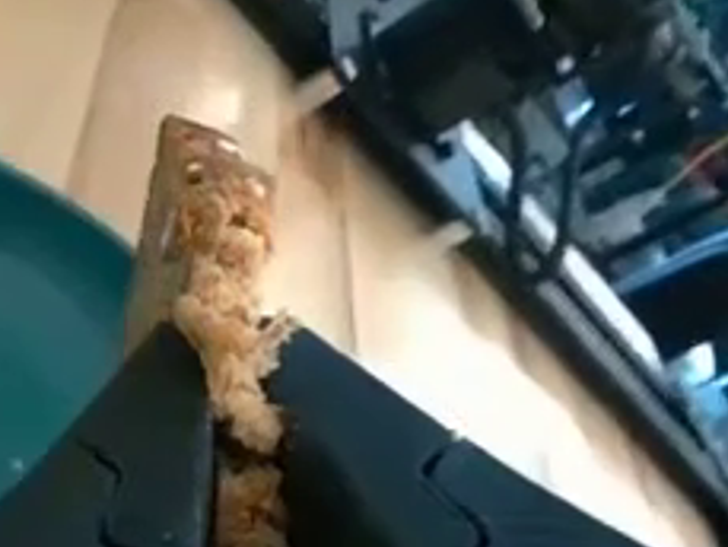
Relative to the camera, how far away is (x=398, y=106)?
498 millimetres

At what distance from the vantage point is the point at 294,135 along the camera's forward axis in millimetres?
432

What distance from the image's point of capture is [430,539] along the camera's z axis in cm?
6.5

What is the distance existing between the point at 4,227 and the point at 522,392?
14.19 inches

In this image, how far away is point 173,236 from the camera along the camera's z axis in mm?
109

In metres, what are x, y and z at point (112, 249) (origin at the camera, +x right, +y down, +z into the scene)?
(-0.054, -0.005, 0.218)

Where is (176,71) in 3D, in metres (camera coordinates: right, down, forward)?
(-0.067, -0.072, 0.362)

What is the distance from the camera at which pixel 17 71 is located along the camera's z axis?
0.894 ft

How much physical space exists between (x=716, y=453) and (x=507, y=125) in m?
0.304

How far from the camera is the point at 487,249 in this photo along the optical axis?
1.830ft

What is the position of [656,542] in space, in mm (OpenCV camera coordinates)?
(145, 137, 594)

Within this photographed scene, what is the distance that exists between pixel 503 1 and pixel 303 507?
432 millimetres

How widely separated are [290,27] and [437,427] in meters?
0.398

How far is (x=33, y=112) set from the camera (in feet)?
0.890

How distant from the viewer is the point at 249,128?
39.4cm

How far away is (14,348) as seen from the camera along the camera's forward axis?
0.655ft
